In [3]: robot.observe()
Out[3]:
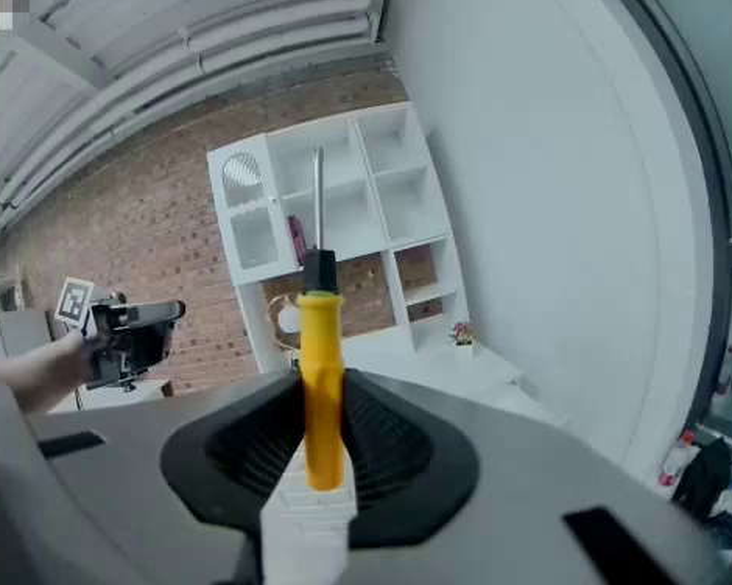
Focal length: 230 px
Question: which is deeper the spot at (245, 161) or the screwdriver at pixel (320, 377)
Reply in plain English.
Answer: Between the spot at (245, 161) and the screwdriver at pixel (320, 377), the one lying at greater depth is the spot at (245, 161).

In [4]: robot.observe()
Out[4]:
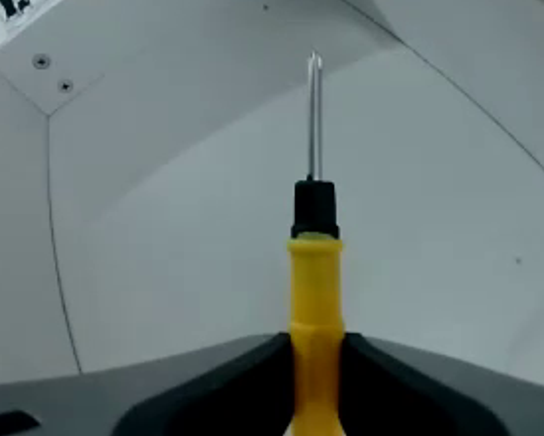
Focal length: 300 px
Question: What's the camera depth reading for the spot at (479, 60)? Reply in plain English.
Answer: Seen from the camera, the spot at (479, 60) lies at a depth of 12.3 cm.

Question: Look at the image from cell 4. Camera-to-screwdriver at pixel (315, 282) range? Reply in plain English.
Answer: Relative to the camera, the screwdriver at pixel (315, 282) sits at a depth of 10.2 cm.

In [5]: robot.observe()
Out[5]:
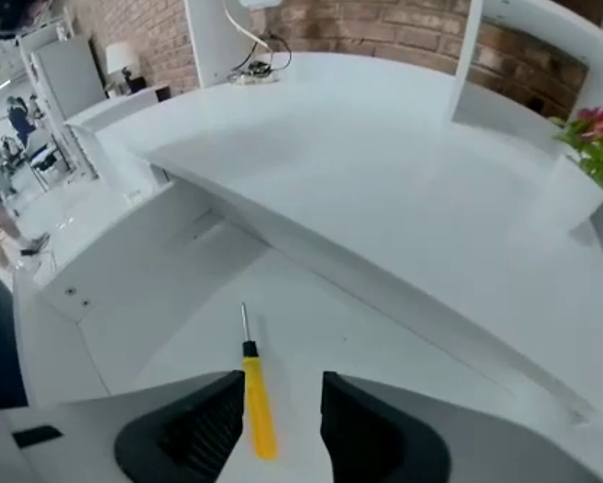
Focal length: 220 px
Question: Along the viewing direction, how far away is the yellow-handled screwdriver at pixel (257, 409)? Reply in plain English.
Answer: The distance from the camera to the yellow-handled screwdriver at pixel (257, 409) is 16.1 cm.

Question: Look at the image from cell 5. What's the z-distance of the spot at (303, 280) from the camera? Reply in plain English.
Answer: From the lens, the spot at (303, 280) is about 27.2 cm away.

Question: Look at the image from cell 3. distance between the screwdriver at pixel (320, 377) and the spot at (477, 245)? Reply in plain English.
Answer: The estimated distance from the spot at (477, 245) to the screwdriver at pixel (320, 377) is 125.2 cm.

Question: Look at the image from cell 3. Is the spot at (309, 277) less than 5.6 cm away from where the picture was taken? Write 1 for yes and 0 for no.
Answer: 0

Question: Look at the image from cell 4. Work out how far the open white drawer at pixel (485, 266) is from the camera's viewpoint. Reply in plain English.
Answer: Relative to the camera, the open white drawer at pixel (485, 266) sits at a depth of 11.5 cm.

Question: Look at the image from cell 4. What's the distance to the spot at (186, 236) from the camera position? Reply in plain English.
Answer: In camera coordinates, the spot at (186, 236) has a depth of 16.8 cm.

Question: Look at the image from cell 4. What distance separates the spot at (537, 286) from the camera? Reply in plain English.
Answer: The camera is separated from the spot at (537, 286) by 10.3 cm.

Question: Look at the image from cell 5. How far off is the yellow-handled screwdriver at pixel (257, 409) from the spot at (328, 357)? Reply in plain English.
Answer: The yellow-handled screwdriver at pixel (257, 409) lies at a distance from the spot at (328, 357) of about 8.8 cm.

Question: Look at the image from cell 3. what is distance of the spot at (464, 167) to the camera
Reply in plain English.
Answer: Along the camera's viewing axis, the spot at (464, 167) is 102.9 cm out.

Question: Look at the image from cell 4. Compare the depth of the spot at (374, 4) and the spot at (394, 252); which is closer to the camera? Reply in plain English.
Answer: When the spot at (374, 4) and the spot at (394, 252) are compared by distance to the camera, the closer is the spot at (394, 252).

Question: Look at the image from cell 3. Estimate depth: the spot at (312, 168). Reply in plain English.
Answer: The spot at (312, 168) sits 115.6 cm from the camera.

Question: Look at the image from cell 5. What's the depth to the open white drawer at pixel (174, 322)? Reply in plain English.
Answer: Measured from the camera, the open white drawer at pixel (174, 322) is 23.0 cm away.

